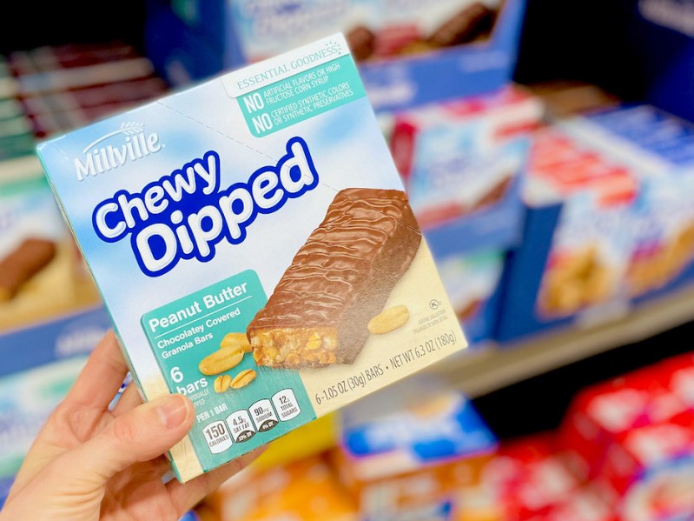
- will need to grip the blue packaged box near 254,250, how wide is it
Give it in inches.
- 5.5 in.
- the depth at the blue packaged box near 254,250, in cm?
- 47.7 cm.
